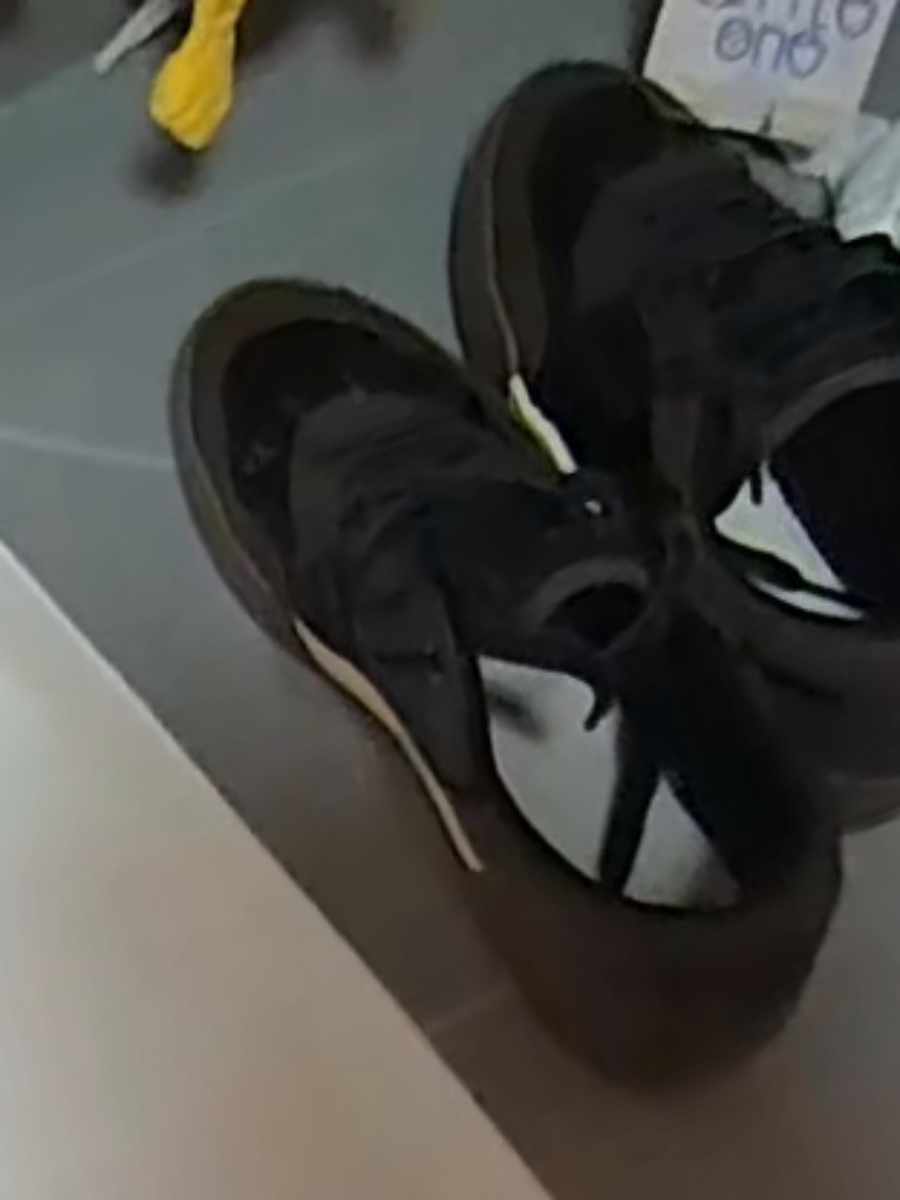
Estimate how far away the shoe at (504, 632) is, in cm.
53.0
